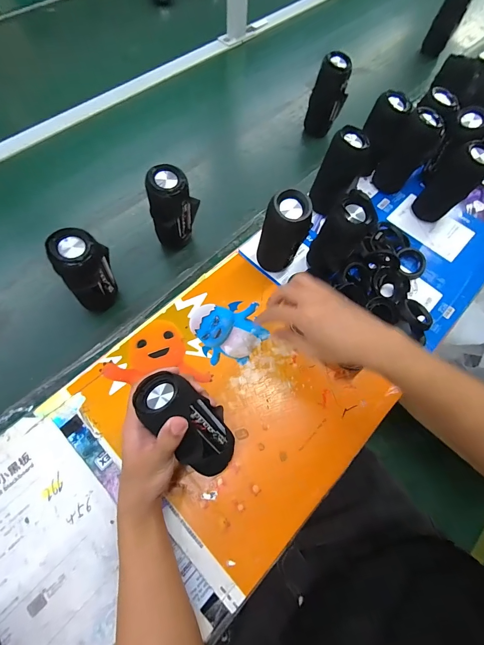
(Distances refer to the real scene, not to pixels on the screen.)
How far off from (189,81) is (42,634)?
3.515 ft

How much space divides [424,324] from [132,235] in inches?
21.72

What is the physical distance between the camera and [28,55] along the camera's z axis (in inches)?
40.23

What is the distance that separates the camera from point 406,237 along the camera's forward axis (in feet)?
1.974

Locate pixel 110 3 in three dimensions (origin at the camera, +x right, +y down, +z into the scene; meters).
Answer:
(-0.427, -1.034, 1.013)

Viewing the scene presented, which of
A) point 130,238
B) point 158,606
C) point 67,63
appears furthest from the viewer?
point 67,63

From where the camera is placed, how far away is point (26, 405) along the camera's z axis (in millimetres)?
453

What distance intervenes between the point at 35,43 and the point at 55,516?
54.41 inches

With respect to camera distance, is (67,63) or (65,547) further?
(67,63)

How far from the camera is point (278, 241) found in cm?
48.0

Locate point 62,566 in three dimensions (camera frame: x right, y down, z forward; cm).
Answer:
(-22.2, 30.1, 38.5)

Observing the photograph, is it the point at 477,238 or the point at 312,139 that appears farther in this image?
the point at 312,139

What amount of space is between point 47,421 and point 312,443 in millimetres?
386

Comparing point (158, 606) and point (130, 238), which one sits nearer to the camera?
point (158, 606)

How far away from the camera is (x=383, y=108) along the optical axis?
565 millimetres

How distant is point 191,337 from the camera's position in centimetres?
51.4

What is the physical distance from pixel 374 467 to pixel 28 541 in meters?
0.501

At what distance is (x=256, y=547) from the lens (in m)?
0.406

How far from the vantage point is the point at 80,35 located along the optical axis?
3.441ft

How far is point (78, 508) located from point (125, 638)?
15.4 cm

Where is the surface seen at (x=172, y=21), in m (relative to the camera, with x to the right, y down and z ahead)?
(-0.239, -1.036, 1.073)

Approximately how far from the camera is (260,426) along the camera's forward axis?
0.464 metres

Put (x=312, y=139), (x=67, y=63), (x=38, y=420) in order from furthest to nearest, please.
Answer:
(x=67, y=63) > (x=312, y=139) > (x=38, y=420)
